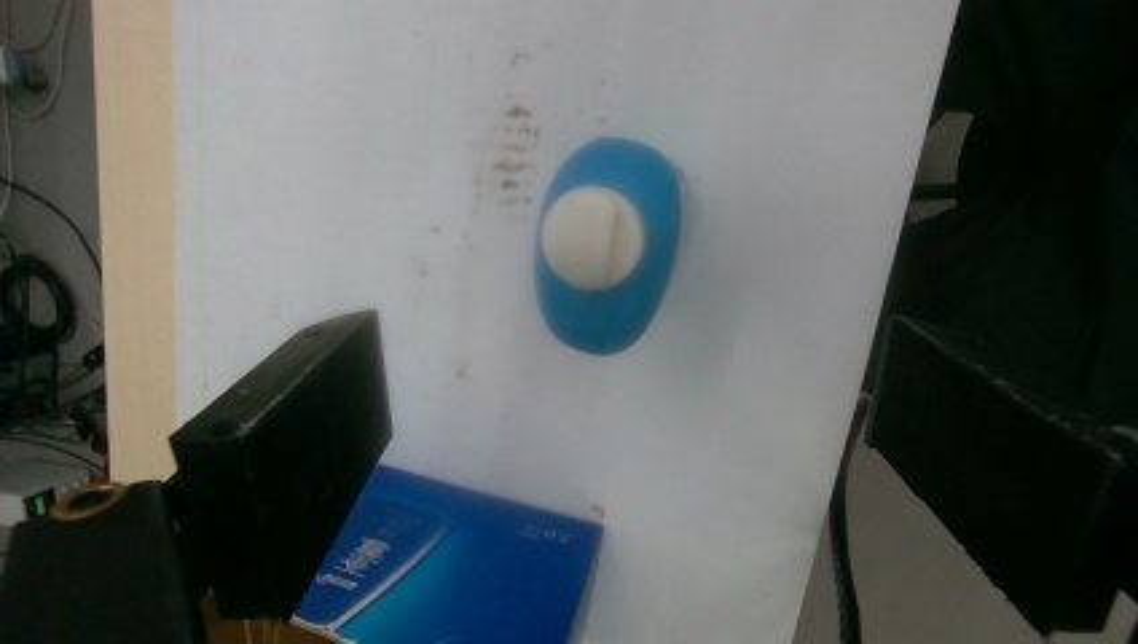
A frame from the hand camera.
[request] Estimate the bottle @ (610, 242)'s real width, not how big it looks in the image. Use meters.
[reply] Just about 0.050 m.
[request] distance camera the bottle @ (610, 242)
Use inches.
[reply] It's roughly 7.1 in from the lens.
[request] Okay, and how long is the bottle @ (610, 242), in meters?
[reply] Probably 0.082 m.
